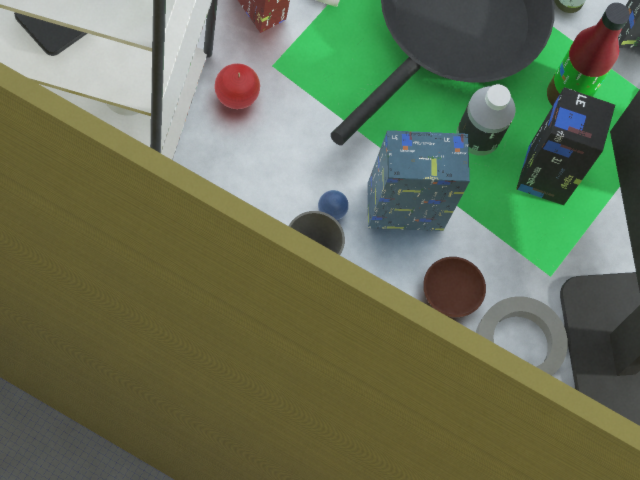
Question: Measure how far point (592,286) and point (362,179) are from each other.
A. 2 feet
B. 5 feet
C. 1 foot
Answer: C

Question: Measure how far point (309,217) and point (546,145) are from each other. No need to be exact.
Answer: 1 foot

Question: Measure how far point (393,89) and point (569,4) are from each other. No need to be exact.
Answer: 1 foot

